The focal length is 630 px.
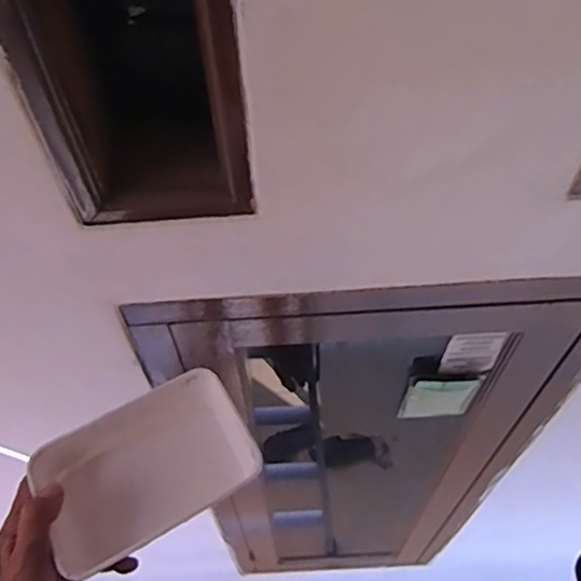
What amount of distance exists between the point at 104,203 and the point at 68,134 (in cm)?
8.1

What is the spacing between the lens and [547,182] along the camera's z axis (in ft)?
1.79

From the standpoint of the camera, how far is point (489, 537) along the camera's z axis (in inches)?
89.01

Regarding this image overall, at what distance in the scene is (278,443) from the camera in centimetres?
287.9

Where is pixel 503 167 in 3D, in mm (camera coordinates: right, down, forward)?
(181, -104, 533)

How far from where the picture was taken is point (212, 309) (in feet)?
2.27

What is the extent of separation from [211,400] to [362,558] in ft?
5.55

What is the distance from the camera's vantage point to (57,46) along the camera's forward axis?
1.551 feet

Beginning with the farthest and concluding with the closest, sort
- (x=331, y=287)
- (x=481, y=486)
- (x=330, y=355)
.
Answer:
(x=330, y=355) → (x=481, y=486) → (x=331, y=287)

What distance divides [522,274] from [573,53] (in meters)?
0.26

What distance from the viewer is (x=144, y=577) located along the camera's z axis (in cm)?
247.7

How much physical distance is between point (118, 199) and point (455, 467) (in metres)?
0.89

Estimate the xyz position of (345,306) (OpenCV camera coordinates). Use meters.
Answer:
(0.061, 0.018, 0.694)

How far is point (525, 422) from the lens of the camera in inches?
39.21

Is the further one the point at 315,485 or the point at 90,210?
the point at 315,485

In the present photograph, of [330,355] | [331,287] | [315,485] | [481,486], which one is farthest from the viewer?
[330,355]

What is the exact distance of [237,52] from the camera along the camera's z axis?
1.392 feet

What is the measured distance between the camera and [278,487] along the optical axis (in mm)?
2134

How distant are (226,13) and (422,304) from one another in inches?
15.90

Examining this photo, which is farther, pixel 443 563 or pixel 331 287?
pixel 443 563

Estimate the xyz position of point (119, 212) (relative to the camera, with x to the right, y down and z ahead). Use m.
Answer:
(-0.154, -0.070, 0.557)

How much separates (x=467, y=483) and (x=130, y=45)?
3.551ft

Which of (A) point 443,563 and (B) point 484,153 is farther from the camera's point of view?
(A) point 443,563
